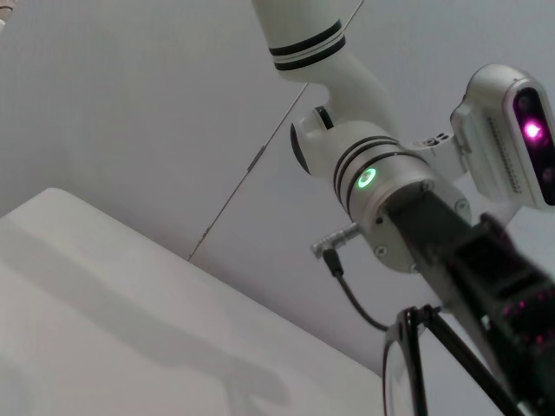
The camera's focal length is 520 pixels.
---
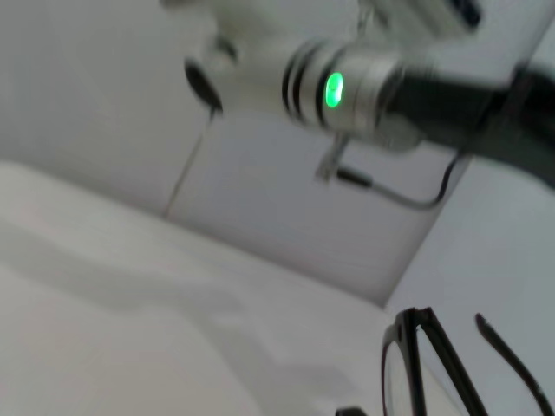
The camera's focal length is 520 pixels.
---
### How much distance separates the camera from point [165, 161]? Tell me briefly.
Approximately 0.704 m.

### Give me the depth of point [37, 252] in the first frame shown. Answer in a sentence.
The depth is 0.544 m.

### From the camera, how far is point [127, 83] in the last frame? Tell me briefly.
Close to 0.666 m.

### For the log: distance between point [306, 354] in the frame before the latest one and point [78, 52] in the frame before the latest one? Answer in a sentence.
I get 0.503 m.

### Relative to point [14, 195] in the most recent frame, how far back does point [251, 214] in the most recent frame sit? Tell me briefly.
Close to 0.157 m.

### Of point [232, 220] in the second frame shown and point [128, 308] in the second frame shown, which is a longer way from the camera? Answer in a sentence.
Point [232, 220] in the second frame shown is further.

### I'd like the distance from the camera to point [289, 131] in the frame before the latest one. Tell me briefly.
Looks like 0.725 m.

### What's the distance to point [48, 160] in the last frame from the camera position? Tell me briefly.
Somewhere near 0.684 m.

